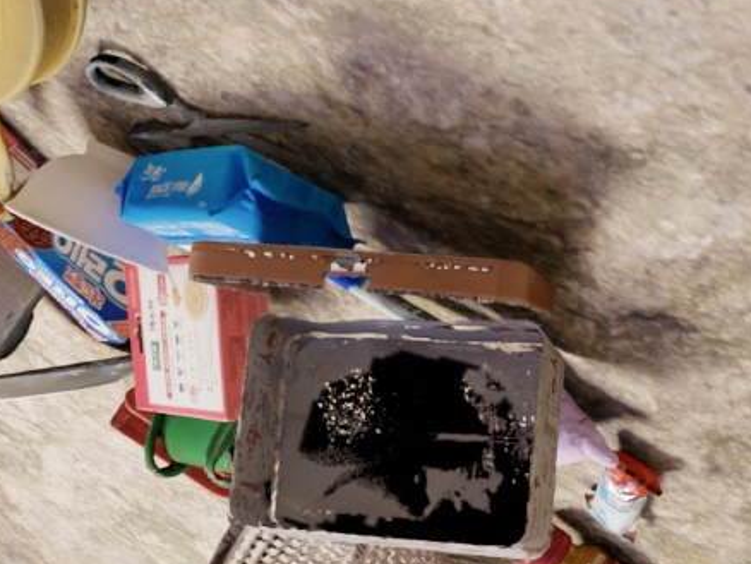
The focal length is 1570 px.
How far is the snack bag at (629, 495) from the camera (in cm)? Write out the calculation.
Endpoints: (643, 463), (604, 529)
Physical size ~ 4.8 cm
Size in the image = sqrt((643 - 604)**2 + (529 - 463)**2) = 77 px
Distance = focal length * physical size / size in the image = 1570 * 4.8 / 77 = 97.9 cm
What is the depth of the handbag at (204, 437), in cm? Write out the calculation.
Endpoints: (150, 423), (273, 423)
Physical size ~ 9.3 cm
Size in the image = 273 - 150 = 123 px
Distance = focal length * physical size / size in the image = 1570 * 9.3 / 123 = 118.7 cm
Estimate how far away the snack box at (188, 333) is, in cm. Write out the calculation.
Endpoints: (186, 264), (186, 416)
Physical size ~ 10.7 cm
Size in the image = 416 - 264 = 152 px
Distance = focal length * physical size / size in the image = 1570 * 10.7 / 152 = 110.5 cm
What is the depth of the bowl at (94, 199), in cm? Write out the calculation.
Endpoints: (19, 185), (170, 251)
Physical size ~ 11.0 cm
Size in the image = sqrt((170 - 19)**2 + (251 - 185)**2) = 165 px
Distance = focal length * physical size / size in the image = 1570 * 11.0 / 165 = 104.7 cm
